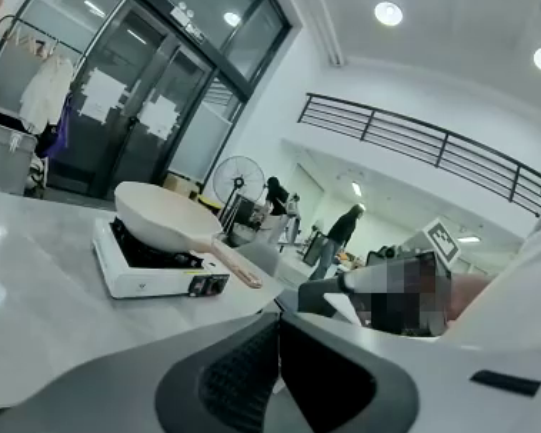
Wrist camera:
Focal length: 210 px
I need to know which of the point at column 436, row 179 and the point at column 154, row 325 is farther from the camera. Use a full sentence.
Out of the point at column 436, row 179 and the point at column 154, row 325, the one further from the camera is the point at column 436, row 179.
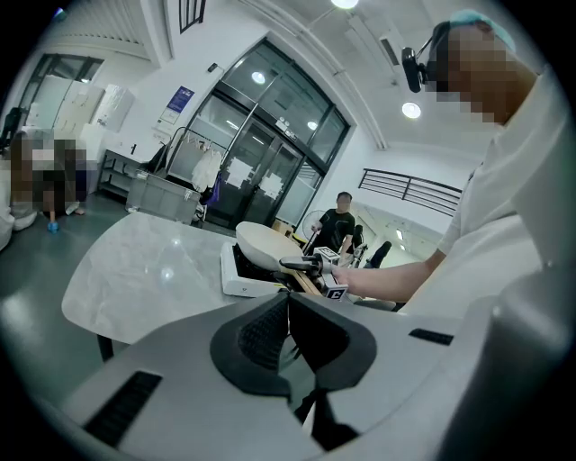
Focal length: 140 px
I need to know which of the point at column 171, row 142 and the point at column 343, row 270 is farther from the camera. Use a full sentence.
Out of the point at column 171, row 142 and the point at column 343, row 270, the one further from the camera is the point at column 171, row 142.
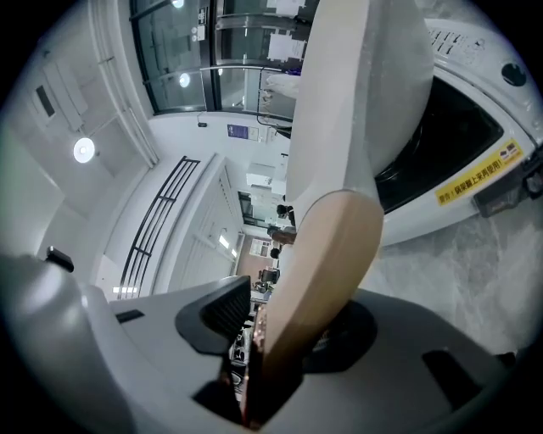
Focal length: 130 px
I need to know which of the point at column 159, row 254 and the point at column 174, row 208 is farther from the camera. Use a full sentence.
Out of the point at column 159, row 254 and the point at column 174, row 208, the one further from the camera is the point at column 174, row 208.
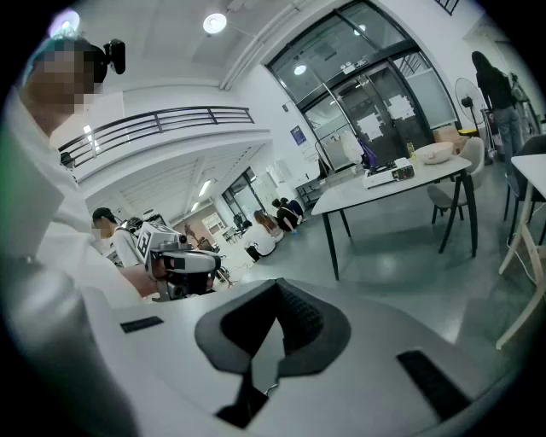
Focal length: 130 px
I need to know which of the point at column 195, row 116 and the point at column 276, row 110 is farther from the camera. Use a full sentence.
Out of the point at column 195, row 116 and the point at column 276, row 110, the one further from the camera is the point at column 276, row 110.
